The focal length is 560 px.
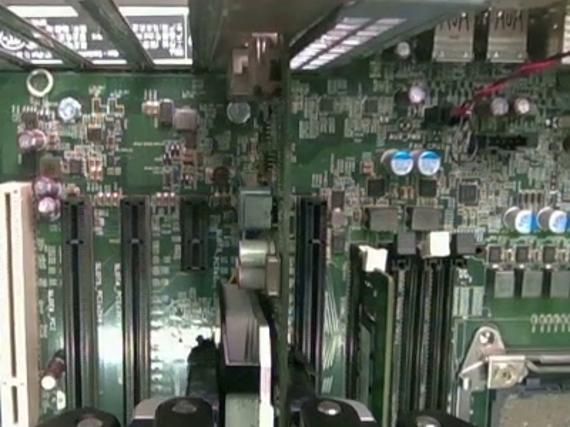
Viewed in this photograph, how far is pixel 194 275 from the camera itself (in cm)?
19.8

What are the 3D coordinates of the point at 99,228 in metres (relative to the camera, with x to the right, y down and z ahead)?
(-0.065, 0.005, 0.191)

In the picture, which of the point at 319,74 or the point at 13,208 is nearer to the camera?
the point at 13,208

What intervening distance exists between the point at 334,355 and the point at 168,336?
60 millimetres

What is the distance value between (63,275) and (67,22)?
0.088 meters

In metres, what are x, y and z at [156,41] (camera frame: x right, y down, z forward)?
(-0.045, -0.059, 0.188)

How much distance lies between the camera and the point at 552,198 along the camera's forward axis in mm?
215

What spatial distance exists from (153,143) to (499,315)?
0.463 feet

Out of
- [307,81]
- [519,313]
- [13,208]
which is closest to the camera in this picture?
[13,208]

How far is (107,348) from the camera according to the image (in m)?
0.196

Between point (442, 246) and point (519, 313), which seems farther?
point (519, 313)

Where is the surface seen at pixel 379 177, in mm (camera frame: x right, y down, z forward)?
(33, -13, 204)

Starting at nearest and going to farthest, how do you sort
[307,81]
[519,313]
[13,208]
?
[13,208] < [307,81] < [519,313]

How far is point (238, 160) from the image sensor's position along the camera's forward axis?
196 millimetres

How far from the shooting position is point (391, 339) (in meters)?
0.188

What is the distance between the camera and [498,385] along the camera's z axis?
217 mm

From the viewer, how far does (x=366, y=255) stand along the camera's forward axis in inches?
7.48

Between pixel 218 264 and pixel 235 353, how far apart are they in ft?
0.227

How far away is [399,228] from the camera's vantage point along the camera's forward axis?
0.203 m

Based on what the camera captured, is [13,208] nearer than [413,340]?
Yes

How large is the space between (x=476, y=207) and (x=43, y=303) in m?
0.159

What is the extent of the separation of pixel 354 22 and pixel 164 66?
0.099m

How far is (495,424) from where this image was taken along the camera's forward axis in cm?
22.1
